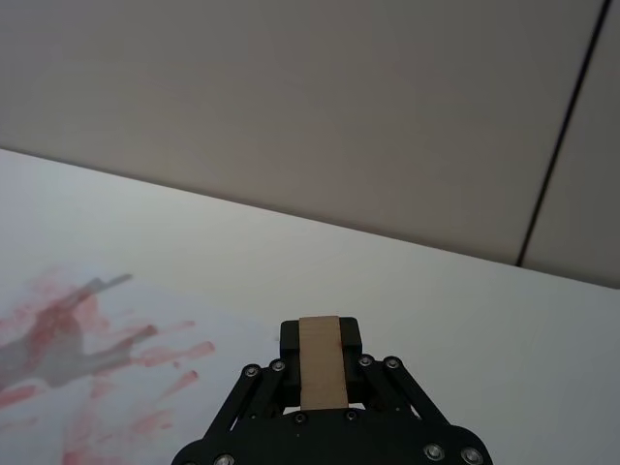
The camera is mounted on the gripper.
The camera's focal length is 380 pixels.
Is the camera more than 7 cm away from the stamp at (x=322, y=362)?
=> yes
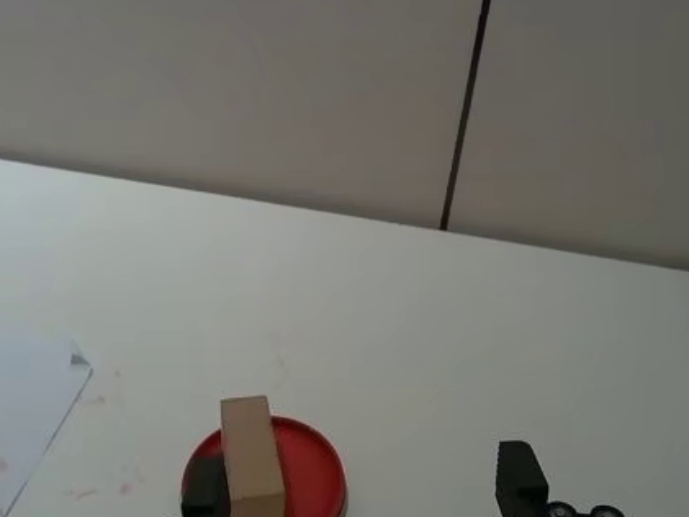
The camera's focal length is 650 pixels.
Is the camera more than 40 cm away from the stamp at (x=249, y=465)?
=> no
